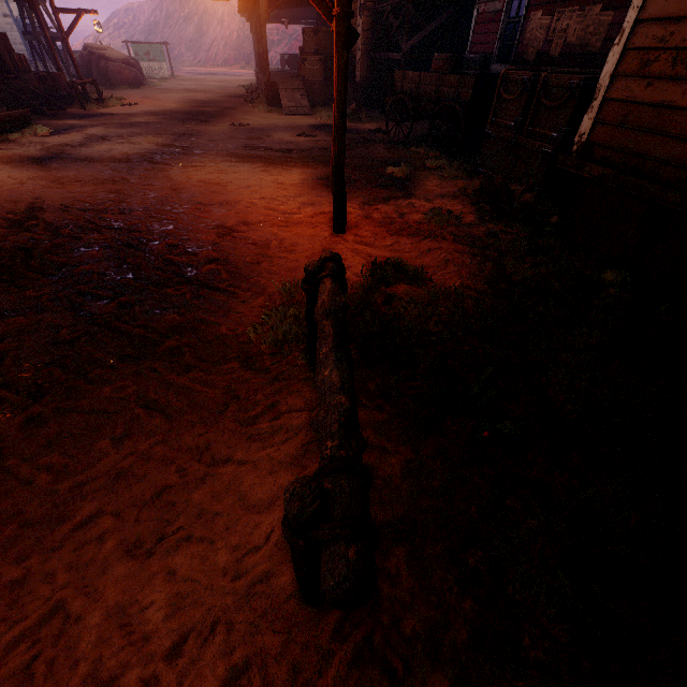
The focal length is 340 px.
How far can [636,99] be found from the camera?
3566mm

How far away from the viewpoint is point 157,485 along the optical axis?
2000mm

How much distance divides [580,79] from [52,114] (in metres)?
16.6

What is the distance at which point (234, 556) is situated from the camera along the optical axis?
1716 millimetres

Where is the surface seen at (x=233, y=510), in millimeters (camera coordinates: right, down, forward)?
(-612, 928, 1909)

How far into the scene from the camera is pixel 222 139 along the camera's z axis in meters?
9.88

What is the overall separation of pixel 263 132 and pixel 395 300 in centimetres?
1012

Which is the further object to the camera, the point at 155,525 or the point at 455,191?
the point at 455,191

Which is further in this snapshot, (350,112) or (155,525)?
(350,112)

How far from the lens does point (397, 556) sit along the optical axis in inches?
69.0

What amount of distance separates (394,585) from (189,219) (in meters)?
5.27

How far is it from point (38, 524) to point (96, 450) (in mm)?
452

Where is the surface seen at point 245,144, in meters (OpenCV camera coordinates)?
(-2.68, -5.44, 9.38)

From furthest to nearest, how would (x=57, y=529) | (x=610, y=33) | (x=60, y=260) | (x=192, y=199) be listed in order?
(x=610, y=33)
(x=192, y=199)
(x=60, y=260)
(x=57, y=529)

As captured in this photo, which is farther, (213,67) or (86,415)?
(213,67)

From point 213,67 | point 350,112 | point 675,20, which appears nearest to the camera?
point 675,20

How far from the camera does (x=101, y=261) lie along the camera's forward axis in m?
4.10

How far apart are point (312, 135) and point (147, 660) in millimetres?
11699

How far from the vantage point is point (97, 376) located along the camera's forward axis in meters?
2.67

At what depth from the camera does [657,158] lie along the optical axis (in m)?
3.45

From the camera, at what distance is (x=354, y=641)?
1472mm

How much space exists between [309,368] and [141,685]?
6.20 feet

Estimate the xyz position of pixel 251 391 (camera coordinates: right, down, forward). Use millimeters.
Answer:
(-691, 360, 2588)
